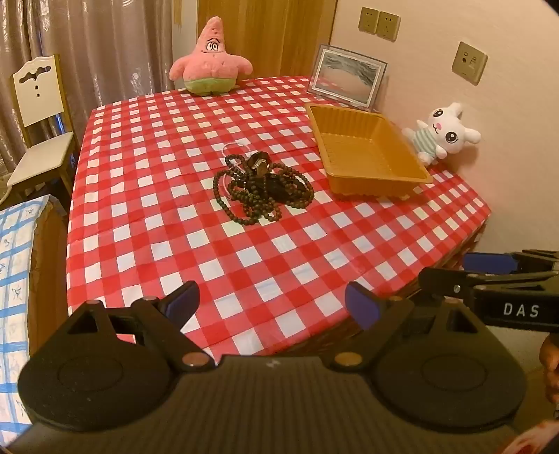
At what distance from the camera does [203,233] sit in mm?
365

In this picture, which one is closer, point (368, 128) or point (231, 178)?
point (231, 178)

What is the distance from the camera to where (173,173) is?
440 mm

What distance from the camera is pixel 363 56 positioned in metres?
0.641

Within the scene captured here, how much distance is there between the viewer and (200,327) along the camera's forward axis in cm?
27.9

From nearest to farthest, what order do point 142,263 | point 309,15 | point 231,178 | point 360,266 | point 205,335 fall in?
point 205,335 < point 142,263 < point 360,266 < point 231,178 < point 309,15

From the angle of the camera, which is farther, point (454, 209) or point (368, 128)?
point (368, 128)

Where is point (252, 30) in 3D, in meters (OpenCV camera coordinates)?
(-0.067, -0.632, 0.670)

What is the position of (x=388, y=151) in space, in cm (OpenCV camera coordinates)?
(27.3, -17.5, 55.8)

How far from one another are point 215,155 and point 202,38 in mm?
419

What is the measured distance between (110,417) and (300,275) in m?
0.313

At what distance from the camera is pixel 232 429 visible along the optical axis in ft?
0.125

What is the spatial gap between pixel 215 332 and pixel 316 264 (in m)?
0.163

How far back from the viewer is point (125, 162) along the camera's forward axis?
17.52 inches

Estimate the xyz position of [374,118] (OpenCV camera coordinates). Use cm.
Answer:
(25.6, -26.9, 58.4)

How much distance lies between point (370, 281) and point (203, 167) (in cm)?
34.3

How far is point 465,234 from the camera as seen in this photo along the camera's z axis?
0.422 m

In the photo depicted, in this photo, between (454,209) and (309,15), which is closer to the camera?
(454,209)

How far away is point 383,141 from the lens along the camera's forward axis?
57.8 centimetres

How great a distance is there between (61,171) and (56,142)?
279 millimetres

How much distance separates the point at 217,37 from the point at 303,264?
667mm

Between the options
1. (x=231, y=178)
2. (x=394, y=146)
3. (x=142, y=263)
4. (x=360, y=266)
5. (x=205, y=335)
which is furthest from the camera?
(x=394, y=146)

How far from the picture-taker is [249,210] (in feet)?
1.329
